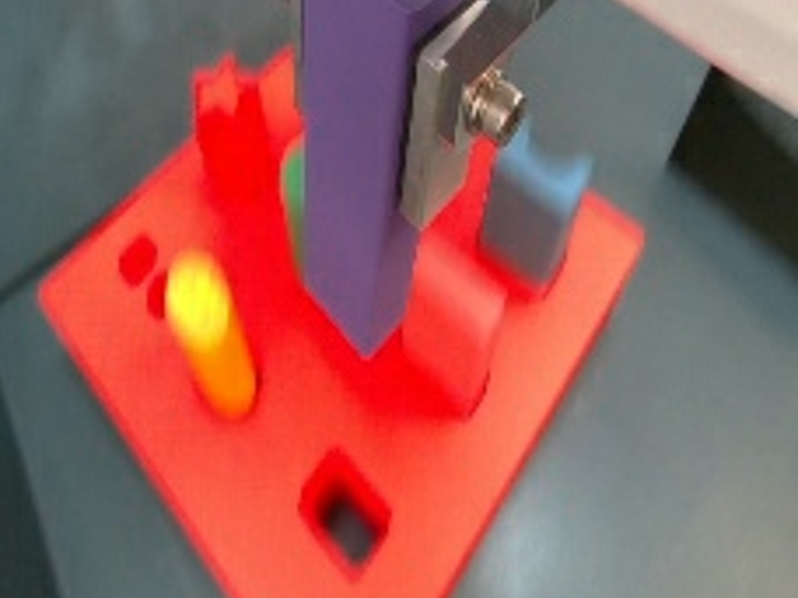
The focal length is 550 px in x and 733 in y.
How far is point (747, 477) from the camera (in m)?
0.276
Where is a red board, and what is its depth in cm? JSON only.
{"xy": [253, 494], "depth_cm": 24.0}
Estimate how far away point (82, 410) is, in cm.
31.8
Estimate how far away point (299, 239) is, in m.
0.259
